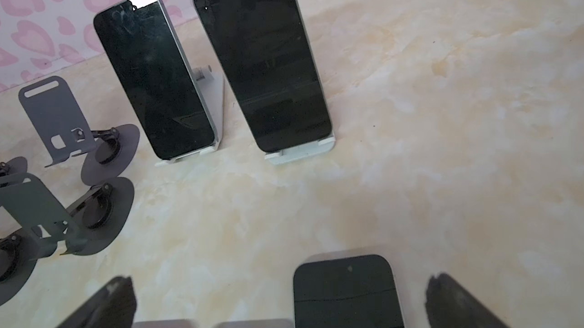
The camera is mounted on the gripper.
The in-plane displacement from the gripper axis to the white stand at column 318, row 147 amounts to 3.6 cm right and 5.7 cm down.
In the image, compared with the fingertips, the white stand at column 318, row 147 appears higher.
